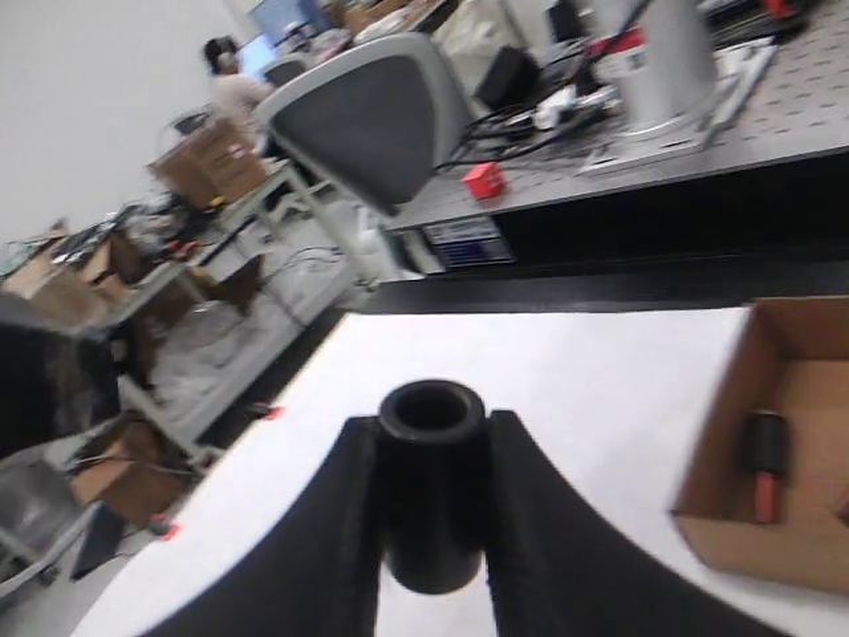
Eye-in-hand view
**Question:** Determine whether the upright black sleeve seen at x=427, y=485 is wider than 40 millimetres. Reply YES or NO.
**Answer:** NO

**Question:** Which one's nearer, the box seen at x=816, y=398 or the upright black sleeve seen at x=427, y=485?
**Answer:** upright black sleeve

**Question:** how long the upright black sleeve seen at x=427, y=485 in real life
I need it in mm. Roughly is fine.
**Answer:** 35

